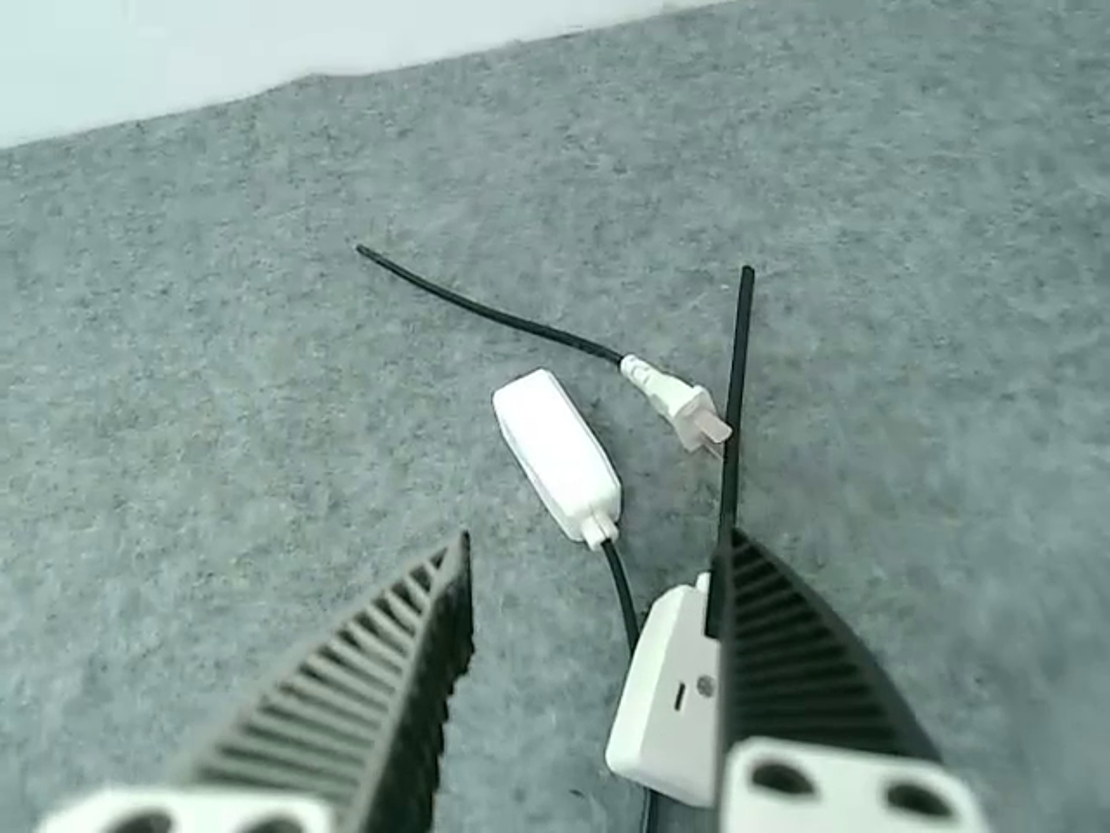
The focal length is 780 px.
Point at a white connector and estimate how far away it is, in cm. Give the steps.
Location: (561, 455)
Endpoints: (515, 381), (611, 538)
Size in the image = √((611 - 515)² + (538 - 381)²) = 184 px
Real size ≈ 5.8 cm
Depth = focal length × real size / size in the image = 780 × 5.8 / 184 = 24.6 cm
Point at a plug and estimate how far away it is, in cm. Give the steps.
Location: (684, 403)
Endpoints: (646, 361), (720, 448)
Size in the image = √((720 - 646)² + (448 - 361)²) = 114 px
Real size ≈ 3.9 cm
Depth = focal length × real size / size in the image = 780 × 3.9 / 114 = 26.7 cm
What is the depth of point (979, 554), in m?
0.229
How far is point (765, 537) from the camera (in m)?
0.240
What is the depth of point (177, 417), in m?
0.294
